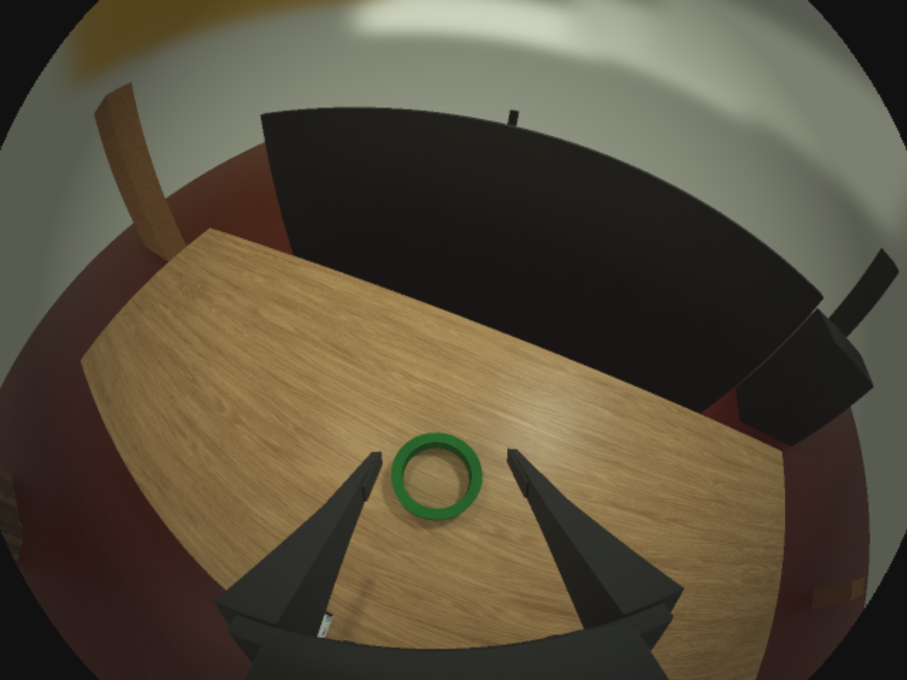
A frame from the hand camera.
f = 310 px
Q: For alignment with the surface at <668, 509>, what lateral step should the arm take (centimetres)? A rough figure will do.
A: Estimate: 31 cm right.
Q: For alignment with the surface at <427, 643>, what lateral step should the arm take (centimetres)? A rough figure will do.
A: Estimate: 2 cm left.
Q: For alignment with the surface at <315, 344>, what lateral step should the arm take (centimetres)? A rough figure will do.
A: Estimate: 19 cm left.
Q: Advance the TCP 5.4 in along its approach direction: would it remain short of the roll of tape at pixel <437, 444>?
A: yes
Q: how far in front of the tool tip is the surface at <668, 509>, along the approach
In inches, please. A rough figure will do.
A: The surface at <668, 509> is 5 in ahead.
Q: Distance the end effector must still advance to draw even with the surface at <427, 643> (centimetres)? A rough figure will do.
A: Estimated 4 cm.
